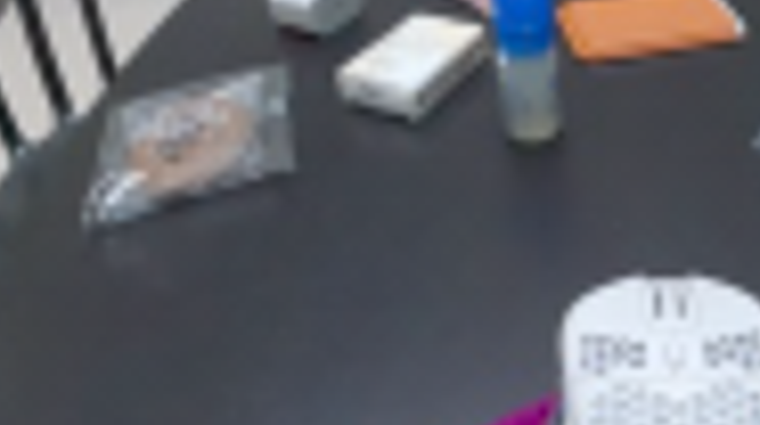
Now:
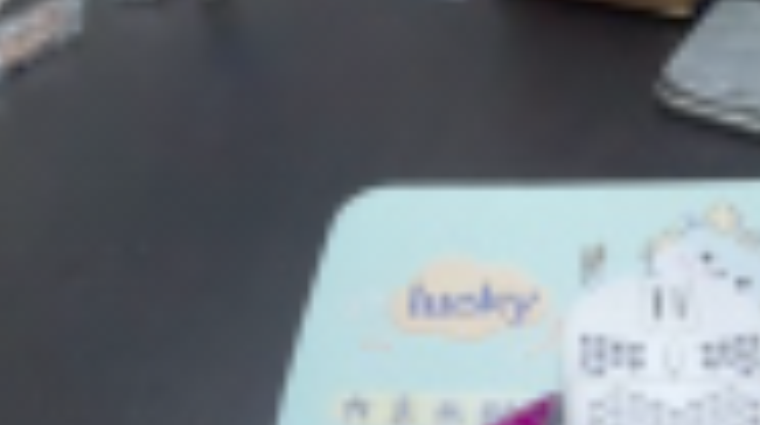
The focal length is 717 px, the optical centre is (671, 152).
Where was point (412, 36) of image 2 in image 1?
out of view
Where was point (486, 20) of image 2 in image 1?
out of view
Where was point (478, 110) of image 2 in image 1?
out of view
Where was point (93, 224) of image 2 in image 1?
out of view
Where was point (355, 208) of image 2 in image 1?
out of view
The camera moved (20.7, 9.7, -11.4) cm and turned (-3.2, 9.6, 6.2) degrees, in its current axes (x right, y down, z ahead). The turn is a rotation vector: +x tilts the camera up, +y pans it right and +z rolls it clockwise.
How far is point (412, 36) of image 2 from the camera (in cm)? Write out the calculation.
Match in image 1: out of view, so can't triangulate
Depth: about 37.1 cm
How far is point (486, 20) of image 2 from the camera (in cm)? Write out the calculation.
Match in image 1: out of view, so can't triangulate
Depth: about 38.3 cm
